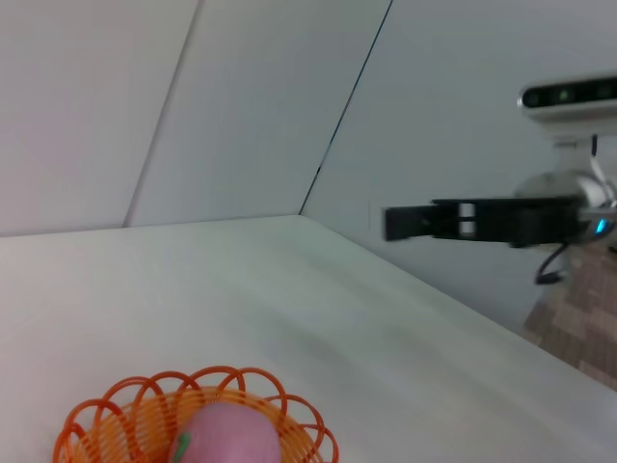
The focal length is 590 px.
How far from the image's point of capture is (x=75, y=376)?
14.98 inches

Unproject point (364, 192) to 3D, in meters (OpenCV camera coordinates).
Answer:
(0.097, -0.064, 0.904)

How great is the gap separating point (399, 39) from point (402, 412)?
550mm

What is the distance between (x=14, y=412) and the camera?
333 millimetres

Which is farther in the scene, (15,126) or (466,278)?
(466,278)

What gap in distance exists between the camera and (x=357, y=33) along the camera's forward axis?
0.800m

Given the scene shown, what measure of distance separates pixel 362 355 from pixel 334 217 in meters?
0.391

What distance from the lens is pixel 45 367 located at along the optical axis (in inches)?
14.88

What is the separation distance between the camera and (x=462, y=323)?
0.777 metres

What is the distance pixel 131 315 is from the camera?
1.552 ft

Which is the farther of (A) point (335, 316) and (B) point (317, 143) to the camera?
(B) point (317, 143)

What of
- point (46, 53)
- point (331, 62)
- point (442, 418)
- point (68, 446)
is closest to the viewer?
point (68, 446)

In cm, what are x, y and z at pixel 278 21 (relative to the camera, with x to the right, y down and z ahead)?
(-2.6, -23.4, 65.0)

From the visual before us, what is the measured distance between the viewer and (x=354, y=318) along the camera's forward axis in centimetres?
64.7

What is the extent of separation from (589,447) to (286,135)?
503mm

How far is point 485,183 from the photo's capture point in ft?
2.698

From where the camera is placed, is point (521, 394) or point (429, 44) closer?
point (521, 394)

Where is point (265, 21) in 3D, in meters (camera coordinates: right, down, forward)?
(-0.039, -0.228, 0.633)

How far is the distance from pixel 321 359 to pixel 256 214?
0.350m

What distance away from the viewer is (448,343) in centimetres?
69.0

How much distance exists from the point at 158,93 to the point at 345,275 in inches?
13.41

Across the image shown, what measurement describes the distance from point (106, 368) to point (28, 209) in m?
0.194

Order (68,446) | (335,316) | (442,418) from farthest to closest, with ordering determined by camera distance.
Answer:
1. (335,316)
2. (442,418)
3. (68,446)
